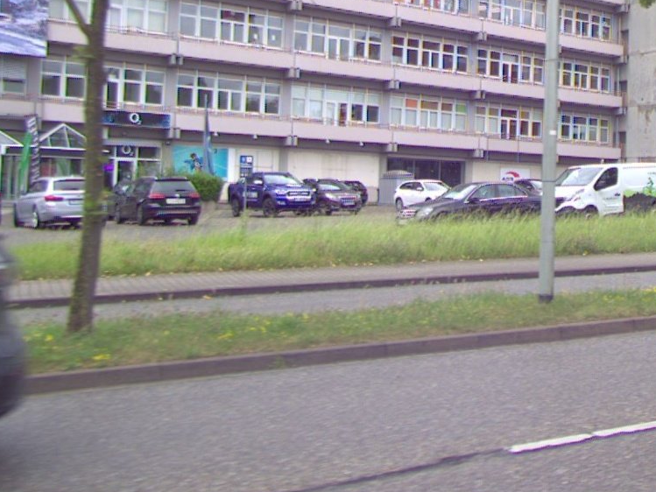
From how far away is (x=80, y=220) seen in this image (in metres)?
4.99

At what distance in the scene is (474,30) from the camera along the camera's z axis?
2487 inches

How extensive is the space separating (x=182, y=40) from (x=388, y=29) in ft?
49.5

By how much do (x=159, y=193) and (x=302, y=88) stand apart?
33015 millimetres

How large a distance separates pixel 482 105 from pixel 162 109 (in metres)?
24.8

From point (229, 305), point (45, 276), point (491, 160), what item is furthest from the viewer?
point (491, 160)

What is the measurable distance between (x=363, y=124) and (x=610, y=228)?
40152 mm

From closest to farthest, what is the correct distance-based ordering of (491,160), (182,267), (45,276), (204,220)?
1. (45,276)
2. (182,267)
3. (204,220)
4. (491,160)

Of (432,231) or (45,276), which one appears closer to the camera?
(45,276)

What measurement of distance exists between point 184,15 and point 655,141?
124 feet

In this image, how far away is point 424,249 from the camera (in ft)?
57.8

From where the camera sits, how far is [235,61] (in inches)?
2214

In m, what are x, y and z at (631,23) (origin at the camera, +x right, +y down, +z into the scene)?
(25.59, -18.14, 69.24)

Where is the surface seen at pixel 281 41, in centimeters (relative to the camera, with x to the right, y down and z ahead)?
(-302, -1296, 5767)

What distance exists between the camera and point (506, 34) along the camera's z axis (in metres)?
65.4

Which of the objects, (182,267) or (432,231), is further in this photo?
(432,231)

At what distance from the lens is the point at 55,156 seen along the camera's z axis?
48185 millimetres

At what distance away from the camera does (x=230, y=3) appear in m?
56.2

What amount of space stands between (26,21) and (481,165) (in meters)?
32.5

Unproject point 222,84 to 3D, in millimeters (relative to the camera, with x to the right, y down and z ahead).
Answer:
(-6572, -9930, 56438)

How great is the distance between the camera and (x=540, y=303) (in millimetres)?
9783

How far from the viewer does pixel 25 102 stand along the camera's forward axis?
50.4 meters

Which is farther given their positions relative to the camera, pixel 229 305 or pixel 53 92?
pixel 53 92
